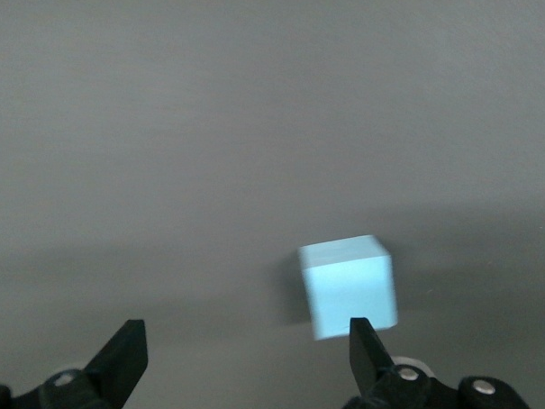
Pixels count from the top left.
Compute the depth of the surface at (388, 341) in camera coordinates. No need to be exact. Reply in plain English. Somewhere near 332 mm.
Compute the depth of the surface at (504, 325) in camera coordinates. No need to be exact. Reply in plain English. Somewhere near 325 mm.
Compute the depth of the surface at (149, 315) in camera coordinates. No need to be exact. Reply in plain English. Somewhere near 338 mm.
Compute the depth of the surface at (474, 97) in camera coordinates. No need to be exact. Reply in plain English. Somewhere near 292 mm.
Compute the depth of the surface at (6, 283) in camera coordinates. No need to be exact. Reply in plain English. Somewhere near 338 mm.
Compute the depth of the surface at (113, 129) in camera coordinates. No need to be exact. Reply in plain English. Somewhere near 309 mm.
